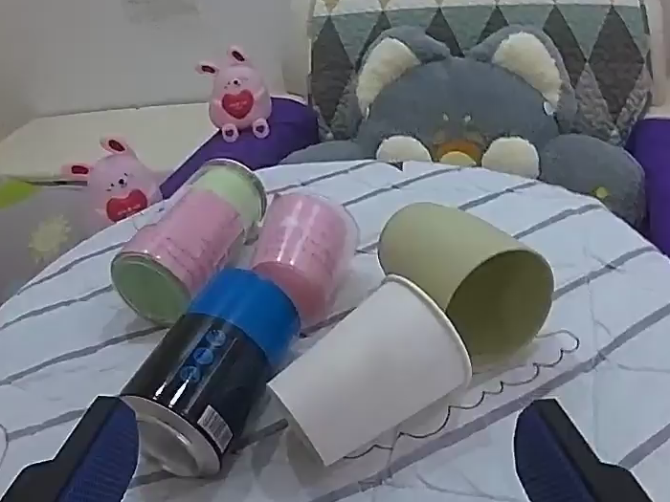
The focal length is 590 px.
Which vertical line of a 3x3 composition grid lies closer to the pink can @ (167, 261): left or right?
left
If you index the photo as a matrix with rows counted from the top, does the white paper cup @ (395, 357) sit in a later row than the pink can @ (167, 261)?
yes
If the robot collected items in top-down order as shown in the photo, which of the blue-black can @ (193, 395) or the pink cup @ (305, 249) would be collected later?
the blue-black can
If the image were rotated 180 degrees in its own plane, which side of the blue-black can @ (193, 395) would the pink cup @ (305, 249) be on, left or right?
left
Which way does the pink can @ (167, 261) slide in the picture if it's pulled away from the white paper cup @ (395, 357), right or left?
left
